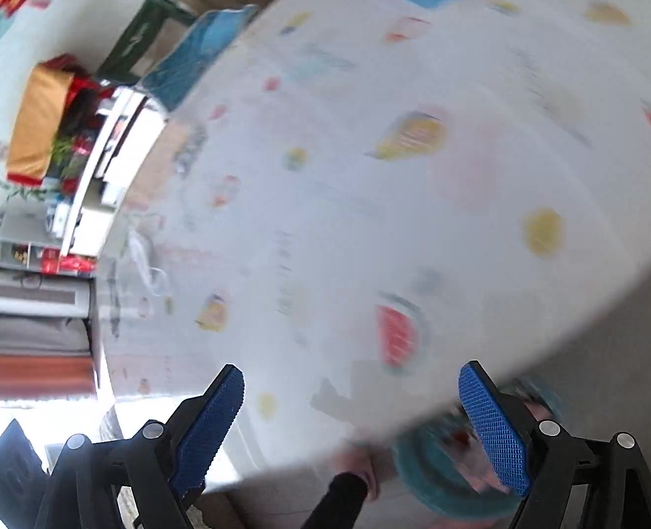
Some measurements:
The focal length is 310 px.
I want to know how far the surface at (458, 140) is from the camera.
20.6 centimeters

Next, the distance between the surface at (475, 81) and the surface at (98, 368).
318.1 centimeters

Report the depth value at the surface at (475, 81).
20.2 centimeters

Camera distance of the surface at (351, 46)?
29.2 centimeters

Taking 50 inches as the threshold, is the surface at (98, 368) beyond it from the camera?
Yes

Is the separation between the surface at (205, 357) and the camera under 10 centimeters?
No

